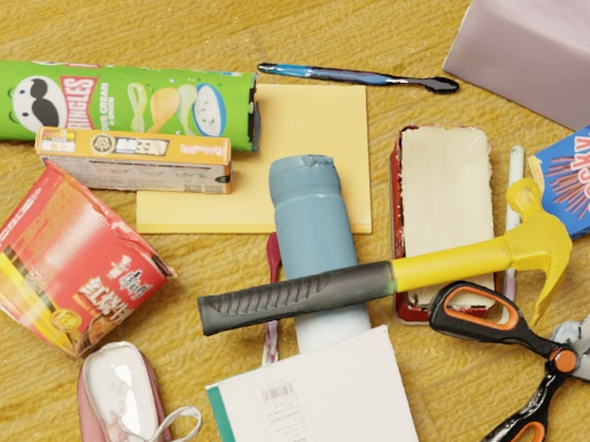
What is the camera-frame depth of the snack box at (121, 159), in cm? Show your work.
Opposite edges: (37, 154), (231, 166)
Physical size across the view ≈ 16.2 cm
Apparent size = √((231 − 37)² + (166 − 154)²) = 194 px
Focal length ≈ 1040 px
Depth = focal length × physical size ÷ apparent size = 1040 × 16.2 ÷ 194 = 86.8 cm
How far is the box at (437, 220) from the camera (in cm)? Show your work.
Opposite edges: (419, 126), (426, 324)
Physical size across the view ≈ 17.2 cm
Apparent size = √((426 − 419)² + (324 − 126)²) = 198 px
Depth = focal length × physical size ÷ apparent size = 1040 × 17.2 ÷ 198 = 90.3 cm
